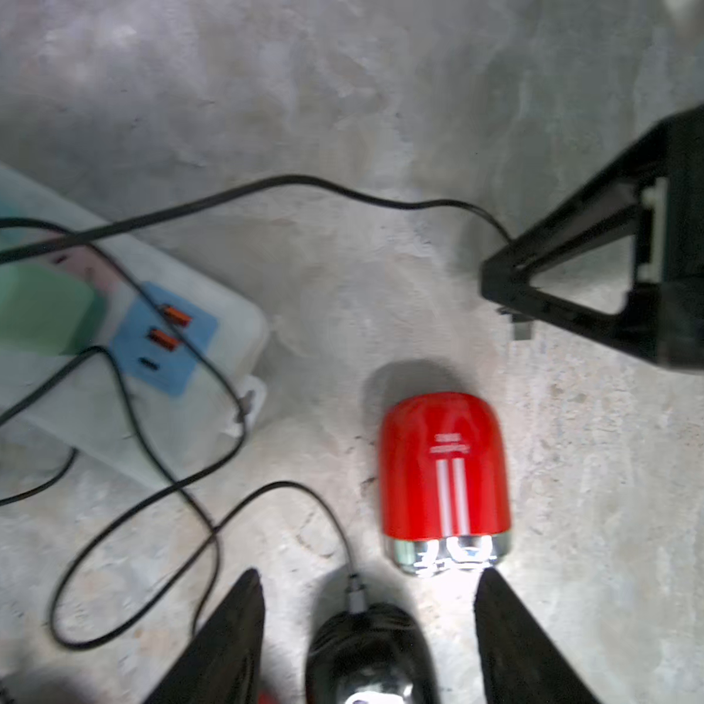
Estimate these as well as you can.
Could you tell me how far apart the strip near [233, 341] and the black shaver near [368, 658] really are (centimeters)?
Estimated: 13.0 centimetres.
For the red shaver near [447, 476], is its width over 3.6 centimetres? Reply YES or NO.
YES
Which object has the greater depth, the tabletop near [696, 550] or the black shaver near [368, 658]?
It's the tabletop.
